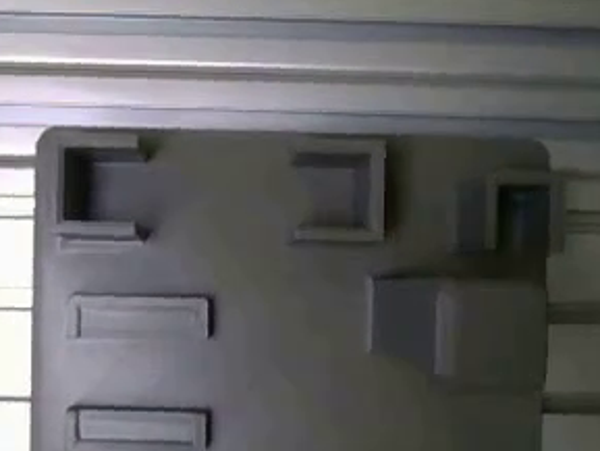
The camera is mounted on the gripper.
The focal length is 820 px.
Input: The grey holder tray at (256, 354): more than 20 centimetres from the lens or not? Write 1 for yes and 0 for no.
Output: 1
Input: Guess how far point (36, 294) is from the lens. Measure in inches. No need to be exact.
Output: 13 inches
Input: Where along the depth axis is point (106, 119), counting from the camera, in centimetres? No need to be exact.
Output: 35 centimetres
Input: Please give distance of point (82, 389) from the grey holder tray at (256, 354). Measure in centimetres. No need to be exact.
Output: 7 centimetres
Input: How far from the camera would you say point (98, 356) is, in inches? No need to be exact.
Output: 13 inches
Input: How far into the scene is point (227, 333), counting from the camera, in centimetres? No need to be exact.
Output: 34 centimetres
